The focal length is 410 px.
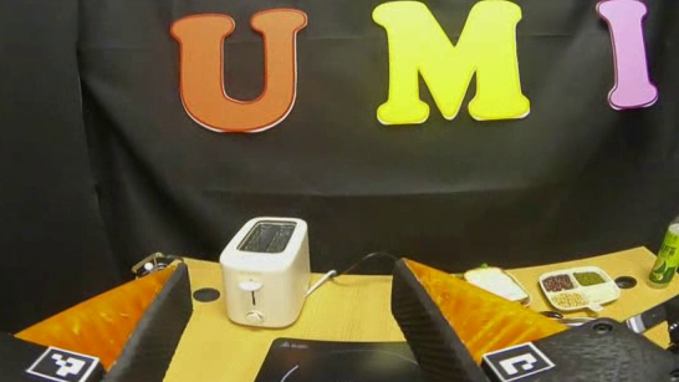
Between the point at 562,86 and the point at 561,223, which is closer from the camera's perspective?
the point at 562,86

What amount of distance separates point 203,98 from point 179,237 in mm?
409

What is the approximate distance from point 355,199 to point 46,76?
0.783m

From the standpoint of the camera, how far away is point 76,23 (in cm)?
72.7

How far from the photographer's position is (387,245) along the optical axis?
0.940 metres

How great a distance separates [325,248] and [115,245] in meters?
0.568

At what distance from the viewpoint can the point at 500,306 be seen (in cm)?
12.6

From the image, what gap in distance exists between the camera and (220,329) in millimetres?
663

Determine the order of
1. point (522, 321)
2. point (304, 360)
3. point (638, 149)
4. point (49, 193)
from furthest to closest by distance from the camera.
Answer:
point (638, 149)
point (49, 193)
point (304, 360)
point (522, 321)

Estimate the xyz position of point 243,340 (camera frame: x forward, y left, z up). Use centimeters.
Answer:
(64.1, 15.5, -30.5)

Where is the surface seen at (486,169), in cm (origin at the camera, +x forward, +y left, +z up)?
(87.2, -33.7, 4.1)

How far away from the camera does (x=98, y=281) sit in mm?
906

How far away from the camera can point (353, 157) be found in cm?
87.5

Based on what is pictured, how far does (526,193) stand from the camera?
885 mm

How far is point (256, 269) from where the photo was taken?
0.615m

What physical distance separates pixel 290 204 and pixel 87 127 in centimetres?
55.4

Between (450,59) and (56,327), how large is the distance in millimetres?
860

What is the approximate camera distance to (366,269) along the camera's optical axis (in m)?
0.934

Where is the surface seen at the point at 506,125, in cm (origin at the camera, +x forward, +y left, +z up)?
(83.9, -38.2, 15.1)

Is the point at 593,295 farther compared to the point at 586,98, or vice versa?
the point at 586,98

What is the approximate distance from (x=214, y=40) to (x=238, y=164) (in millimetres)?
329

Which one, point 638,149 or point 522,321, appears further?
point 638,149

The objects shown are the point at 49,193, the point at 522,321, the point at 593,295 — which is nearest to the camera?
the point at 522,321
